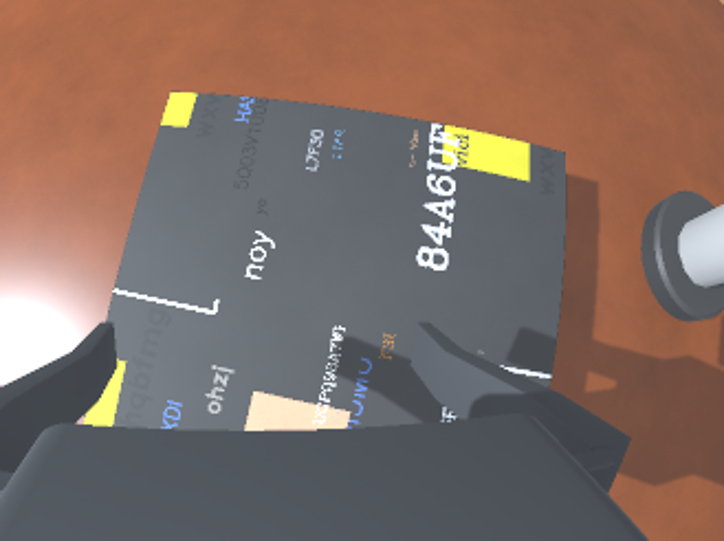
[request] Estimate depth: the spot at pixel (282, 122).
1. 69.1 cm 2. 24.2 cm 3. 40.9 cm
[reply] 2
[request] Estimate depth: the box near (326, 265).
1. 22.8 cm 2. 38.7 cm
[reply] 1
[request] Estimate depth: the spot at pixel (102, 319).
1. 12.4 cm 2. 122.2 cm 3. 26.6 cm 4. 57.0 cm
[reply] 3
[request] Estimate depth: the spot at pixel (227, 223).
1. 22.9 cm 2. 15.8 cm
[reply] 1
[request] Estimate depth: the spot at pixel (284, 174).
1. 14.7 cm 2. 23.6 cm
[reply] 2
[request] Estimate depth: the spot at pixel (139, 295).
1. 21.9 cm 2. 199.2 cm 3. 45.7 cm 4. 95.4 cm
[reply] 1
